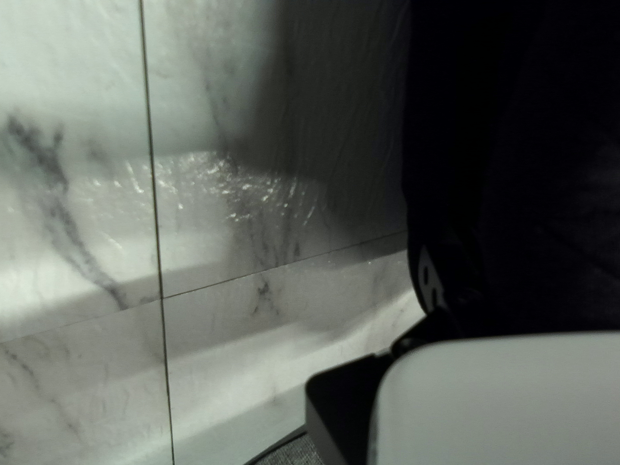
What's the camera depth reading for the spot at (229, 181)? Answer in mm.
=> 148 millimetres
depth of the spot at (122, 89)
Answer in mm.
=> 116 millimetres
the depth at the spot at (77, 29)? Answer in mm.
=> 104 millimetres
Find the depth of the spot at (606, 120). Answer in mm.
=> 81 millimetres
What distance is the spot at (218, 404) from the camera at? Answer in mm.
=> 214 millimetres
